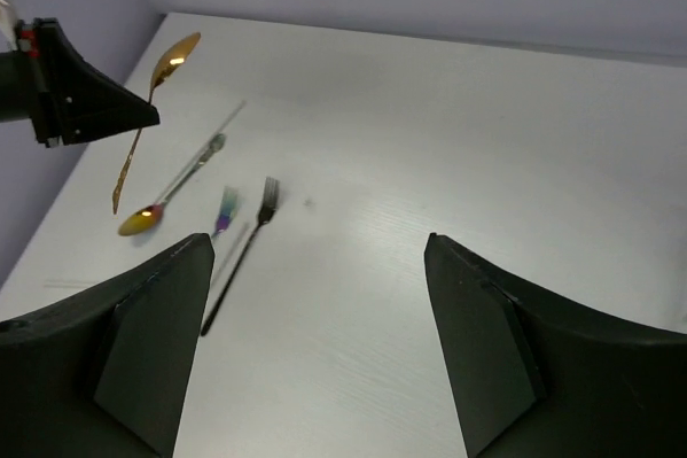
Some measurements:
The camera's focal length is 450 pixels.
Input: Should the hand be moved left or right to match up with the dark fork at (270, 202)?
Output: Left, that's it.
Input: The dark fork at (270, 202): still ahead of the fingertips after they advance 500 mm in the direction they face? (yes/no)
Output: no
